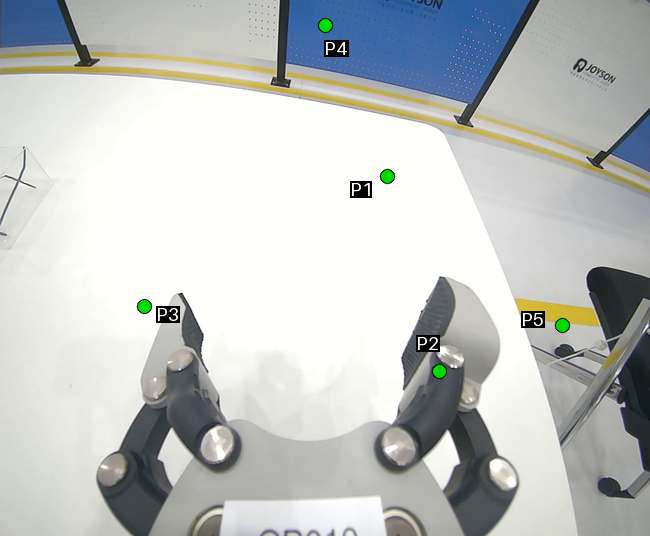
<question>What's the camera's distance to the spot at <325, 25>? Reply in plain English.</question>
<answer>I'd estimate 154.6 centimetres.</answer>
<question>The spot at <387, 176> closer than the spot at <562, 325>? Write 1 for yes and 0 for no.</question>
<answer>1</answer>
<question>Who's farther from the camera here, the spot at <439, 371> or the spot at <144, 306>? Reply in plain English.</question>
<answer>I'd go with the spot at <144, 306>.</answer>
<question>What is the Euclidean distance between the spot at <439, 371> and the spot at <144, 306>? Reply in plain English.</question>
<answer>Close to 21.3 centimetres.</answer>
